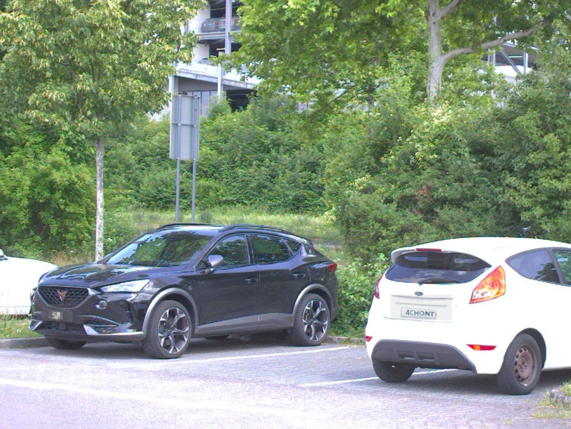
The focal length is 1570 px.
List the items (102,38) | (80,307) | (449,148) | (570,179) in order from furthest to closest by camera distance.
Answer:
(449,148), (570,179), (102,38), (80,307)

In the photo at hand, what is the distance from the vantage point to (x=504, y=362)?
562 inches

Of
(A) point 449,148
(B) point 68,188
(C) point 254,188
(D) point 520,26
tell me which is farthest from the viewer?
(C) point 254,188

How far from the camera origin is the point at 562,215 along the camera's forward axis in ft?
80.6

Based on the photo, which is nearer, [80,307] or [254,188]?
[80,307]

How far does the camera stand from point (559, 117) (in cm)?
2451

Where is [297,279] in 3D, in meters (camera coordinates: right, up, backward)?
(0.15, -0.81, -19.51)

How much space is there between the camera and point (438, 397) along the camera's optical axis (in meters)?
14.0

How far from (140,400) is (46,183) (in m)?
18.5

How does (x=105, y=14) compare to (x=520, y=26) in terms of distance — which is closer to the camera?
(x=105, y=14)

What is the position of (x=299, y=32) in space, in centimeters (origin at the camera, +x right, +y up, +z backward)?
(33, 415, -3626)

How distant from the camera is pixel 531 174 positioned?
24720 millimetres

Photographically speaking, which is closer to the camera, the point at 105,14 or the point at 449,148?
the point at 105,14

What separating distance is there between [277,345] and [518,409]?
6.86 m

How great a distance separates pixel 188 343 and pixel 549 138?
28.3 feet

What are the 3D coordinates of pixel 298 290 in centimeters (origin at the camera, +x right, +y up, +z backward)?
(16, -92, -1921)

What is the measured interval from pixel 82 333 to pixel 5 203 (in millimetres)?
14664

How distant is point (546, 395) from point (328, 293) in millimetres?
5759

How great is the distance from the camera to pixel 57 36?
66.6 ft

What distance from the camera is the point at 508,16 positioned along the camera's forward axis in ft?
116

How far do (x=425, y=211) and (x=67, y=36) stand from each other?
25.7ft

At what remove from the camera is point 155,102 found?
21.2 metres

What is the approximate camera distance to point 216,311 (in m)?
18.3
